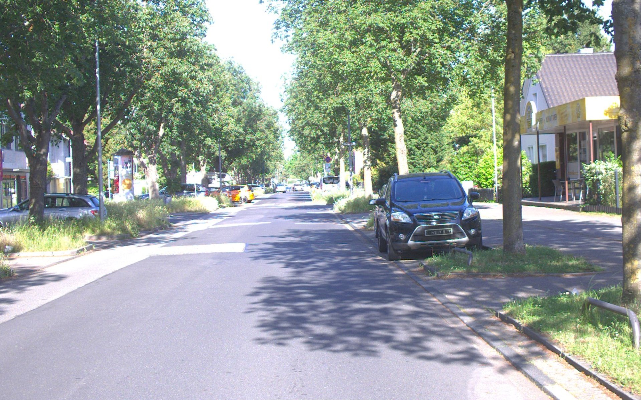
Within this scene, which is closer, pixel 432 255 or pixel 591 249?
pixel 591 249

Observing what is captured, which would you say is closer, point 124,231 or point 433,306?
point 433,306

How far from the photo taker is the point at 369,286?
16772 mm

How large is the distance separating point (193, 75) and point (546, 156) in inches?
843

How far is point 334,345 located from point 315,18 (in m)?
25.5

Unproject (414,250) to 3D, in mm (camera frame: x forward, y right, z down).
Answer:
(21762, 1832, 1038)

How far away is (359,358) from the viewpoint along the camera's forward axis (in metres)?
9.97

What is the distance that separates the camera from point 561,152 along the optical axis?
173ft

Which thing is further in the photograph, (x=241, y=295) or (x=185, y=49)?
(x=185, y=49)

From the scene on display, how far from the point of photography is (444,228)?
2141cm

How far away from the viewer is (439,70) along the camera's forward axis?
131 ft

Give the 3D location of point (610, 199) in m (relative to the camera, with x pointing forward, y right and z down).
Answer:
(33.99, 8.69, 0.09)

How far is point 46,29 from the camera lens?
28265 millimetres

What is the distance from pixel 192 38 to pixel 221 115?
31.7 meters

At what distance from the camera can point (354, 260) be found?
851 inches

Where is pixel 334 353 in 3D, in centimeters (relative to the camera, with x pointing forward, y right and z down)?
(1017, 14, 140)

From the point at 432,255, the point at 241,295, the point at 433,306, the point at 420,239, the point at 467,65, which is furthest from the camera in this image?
the point at 467,65

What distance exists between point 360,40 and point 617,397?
27.6 m

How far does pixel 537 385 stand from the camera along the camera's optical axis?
8639mm

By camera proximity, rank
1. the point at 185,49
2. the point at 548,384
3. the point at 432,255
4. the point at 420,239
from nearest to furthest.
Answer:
1. the point at 548,384
2. the point at 420,239
3. the point at 432,255
4. the point at 185,49

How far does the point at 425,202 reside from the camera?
2202 centimetres

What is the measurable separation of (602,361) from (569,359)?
0.55m

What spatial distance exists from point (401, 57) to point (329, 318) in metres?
21.2
